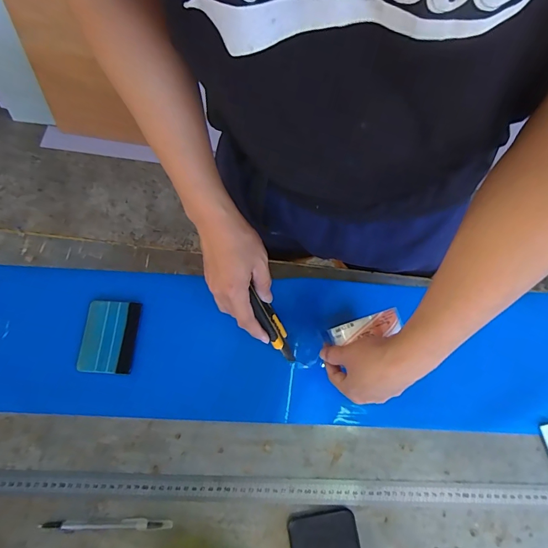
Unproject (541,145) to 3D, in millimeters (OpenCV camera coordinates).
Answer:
(185, -89, 266)

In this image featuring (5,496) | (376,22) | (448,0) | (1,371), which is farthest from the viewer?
(1,371)

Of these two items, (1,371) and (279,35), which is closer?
(279,35)

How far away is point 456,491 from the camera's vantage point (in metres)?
0.486

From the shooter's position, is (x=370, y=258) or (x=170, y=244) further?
(x=170, y=244)

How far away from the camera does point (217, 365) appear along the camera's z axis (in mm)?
531

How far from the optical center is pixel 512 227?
274mm

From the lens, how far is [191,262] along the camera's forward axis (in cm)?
57.4

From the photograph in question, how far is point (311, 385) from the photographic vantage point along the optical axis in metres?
0.543

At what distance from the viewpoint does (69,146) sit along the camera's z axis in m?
1.540

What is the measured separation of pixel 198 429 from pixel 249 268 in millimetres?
223

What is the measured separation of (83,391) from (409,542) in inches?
17.71

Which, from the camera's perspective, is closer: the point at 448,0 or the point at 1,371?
the point at 448,0

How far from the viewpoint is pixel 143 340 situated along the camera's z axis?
20.79 inches

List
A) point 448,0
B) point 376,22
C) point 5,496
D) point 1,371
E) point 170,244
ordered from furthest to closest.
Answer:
1. point 170,244
2. point 1,371
3. point 5,496
4. point 376,22
5. point 448,0

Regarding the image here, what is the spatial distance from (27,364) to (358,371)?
0.432m

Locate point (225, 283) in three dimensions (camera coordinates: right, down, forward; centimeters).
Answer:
(-5.6, 1.1, 44.2)

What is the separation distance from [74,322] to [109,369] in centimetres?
8.6

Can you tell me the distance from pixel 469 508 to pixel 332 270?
1.155ft

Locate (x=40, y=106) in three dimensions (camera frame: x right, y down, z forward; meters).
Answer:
(-0.979, -0.703, 1.609)

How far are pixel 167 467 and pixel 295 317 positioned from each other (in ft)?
0.834

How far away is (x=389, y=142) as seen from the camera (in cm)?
30.1

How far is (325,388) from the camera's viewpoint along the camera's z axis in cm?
54.2
